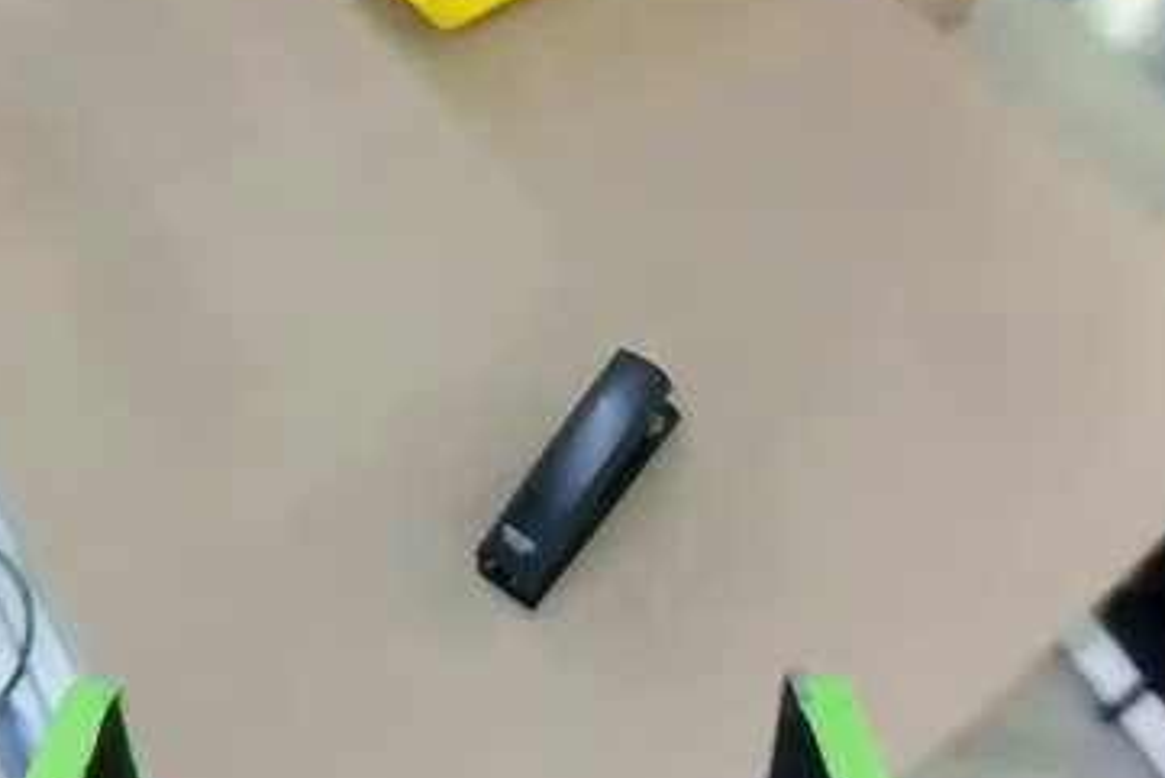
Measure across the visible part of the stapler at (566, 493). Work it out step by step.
True size: about 11.8 cm
Edges: (498, 585), (661, 368)
Size in the image = sqrt((661 - 498)^2 + (585 - 368)^2) = 271 px
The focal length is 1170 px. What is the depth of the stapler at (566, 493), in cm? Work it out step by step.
Distance = focal length * true size / size in the image = 1170 * 11.8 / 271 = 50.9 cm
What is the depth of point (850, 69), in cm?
64.5
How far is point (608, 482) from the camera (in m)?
0.510
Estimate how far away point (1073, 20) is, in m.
1.818
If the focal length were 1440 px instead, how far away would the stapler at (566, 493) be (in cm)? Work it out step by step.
Distance = focal length * true size / size in the image = 1440 * 11.8 / 271 = 62.7 cm
